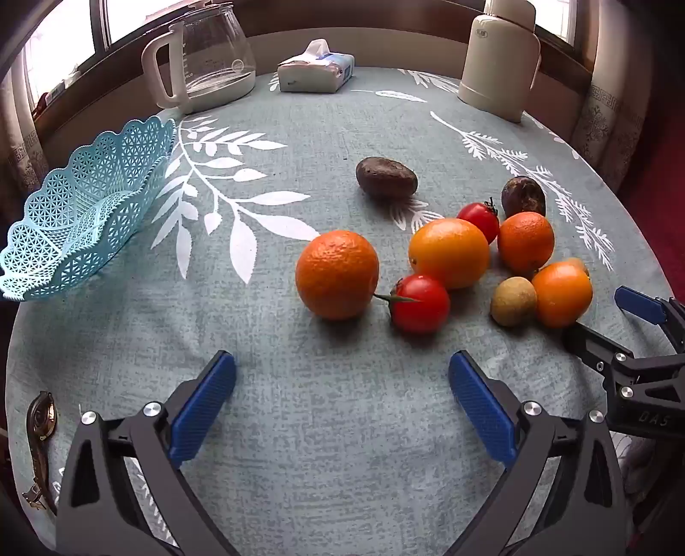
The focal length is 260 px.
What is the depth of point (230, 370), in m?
0.10
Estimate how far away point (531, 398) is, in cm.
9.3
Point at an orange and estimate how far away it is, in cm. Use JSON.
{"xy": [336, 271], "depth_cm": 10.3}
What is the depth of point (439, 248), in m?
0.12
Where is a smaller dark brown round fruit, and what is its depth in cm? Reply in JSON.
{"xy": [384, 178], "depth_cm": 15.6}
